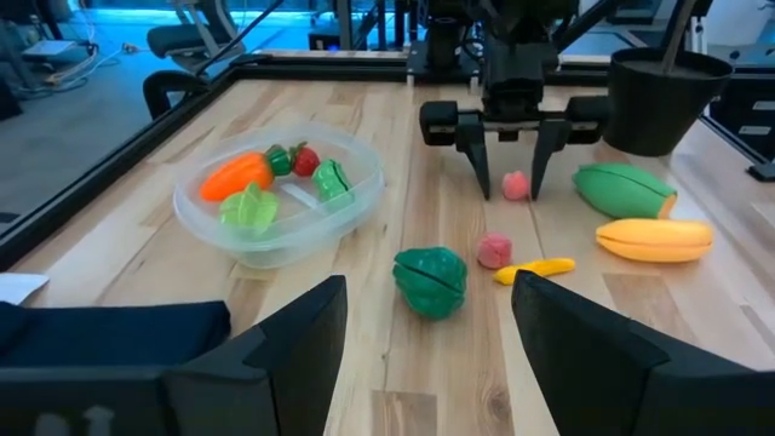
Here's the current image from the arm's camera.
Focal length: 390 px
I'm teleoperating. How do I nudge the gripper in its own frame to get to the dark blue cloth near column 154, row 334 in centimeters? Roughly is fine. Answer in a sentence.
Answer: For the tool tip to get to the dark blue cloth near column 154, row 334, move it 16 centimeters left, 10 centimeters down and 11 centimeters forward.
From the jaws, how far left or right is the small strawberry near column 305, row 159 in centimeters? Roughly is fine. Answer in a sentence.
Answer: The left-right offset of the small strawberry near column 305, row 159 with respect to the end effector is 10 centimeters left.
How much does the wrist need to advance for the fingertips to be even with the small strawberry near column 305, row 159 in centimeters? Roughly is fine. Answer in a sentence.
Answer: Along the tool axis, the small strawberry near column 305, row 159 sits beyond the tool tip by 31 centimeters.
Report the distance the green pepper near column 429, row 268 lies ahead of the fingertips along the gripper's heading. Answer in centimeters. Roughly is fine. Answer in a sentence.
Answer: Along where the gripper points, the separation between its tips and the green pepper near column 429, row 268 is 14 centimeters.
For the next grasp on the green pepper near column 429, row 268, shift left or shift right? Answer in a sentence.
Answer: The lateral correction needed for the green pepper near column 429, row 268 is to the right.
